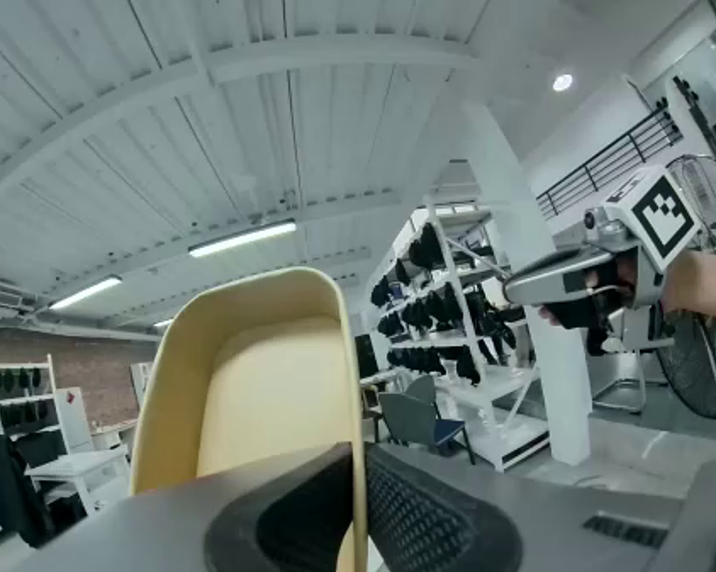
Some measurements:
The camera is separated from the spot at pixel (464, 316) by 1.58m.
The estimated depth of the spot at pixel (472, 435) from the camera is 1.84m.
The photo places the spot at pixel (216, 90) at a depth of 1.39m.
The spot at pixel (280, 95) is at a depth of 1.61m.
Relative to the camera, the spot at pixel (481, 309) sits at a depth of 1.53m.
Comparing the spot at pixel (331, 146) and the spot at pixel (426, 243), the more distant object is the spot at pixel (331, 146).
